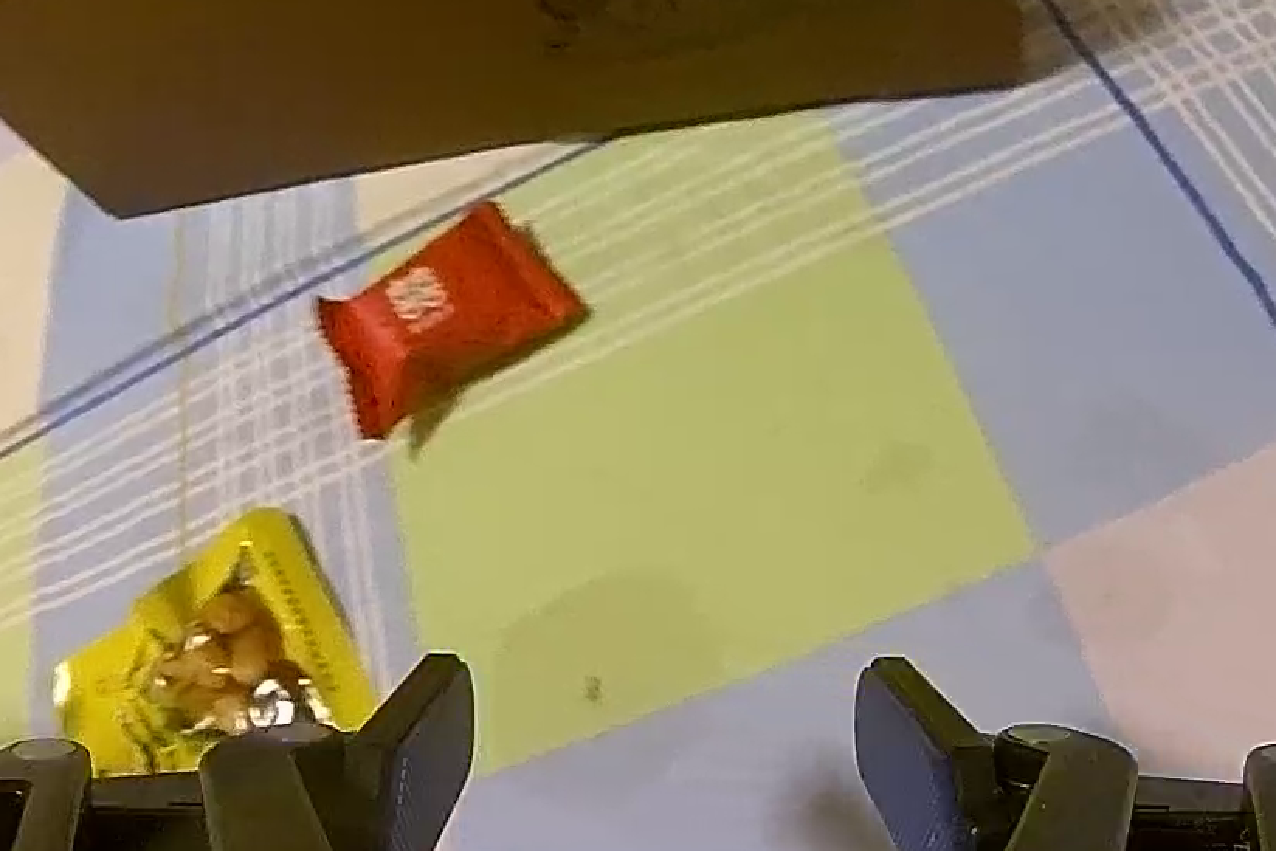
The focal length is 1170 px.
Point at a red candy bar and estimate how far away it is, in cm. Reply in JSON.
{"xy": [473, 301], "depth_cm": 31.3}
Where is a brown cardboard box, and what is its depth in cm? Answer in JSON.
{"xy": [188, 14], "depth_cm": 30.8}
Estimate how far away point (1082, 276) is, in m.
0.270
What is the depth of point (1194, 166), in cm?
27.2
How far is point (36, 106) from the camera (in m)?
0.354
